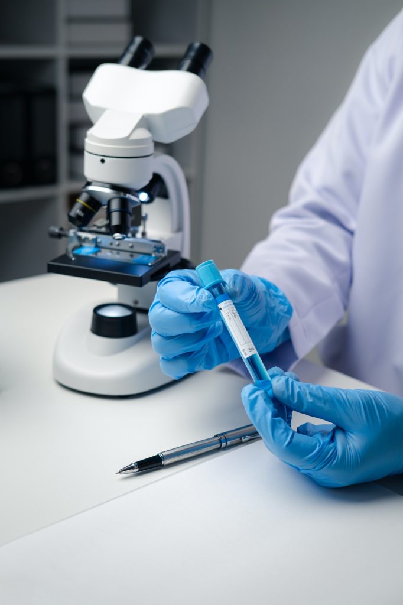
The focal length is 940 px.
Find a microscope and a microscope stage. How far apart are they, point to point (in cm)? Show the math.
Microscope: pixel (123, 220), depth ≈ 83.4 cm
Microscope stage: pixel (113, 269), depth ≈ 84.6 cm
Difference across the image ≈ 4.5 cm
Depth difference = 84.6 − 83.4 = 1.2 cm
Straight-line distance = √(difference across the image² + depth difference²) = √(4.5² + 1.2²) = 4.7 cm
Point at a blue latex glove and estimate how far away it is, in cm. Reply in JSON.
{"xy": [204, 325], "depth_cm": 80.6}
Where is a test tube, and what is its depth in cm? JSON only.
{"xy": [232, 319], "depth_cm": 76.8}
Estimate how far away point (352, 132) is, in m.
1.120
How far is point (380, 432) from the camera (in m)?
0.741
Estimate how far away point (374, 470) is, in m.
0.743
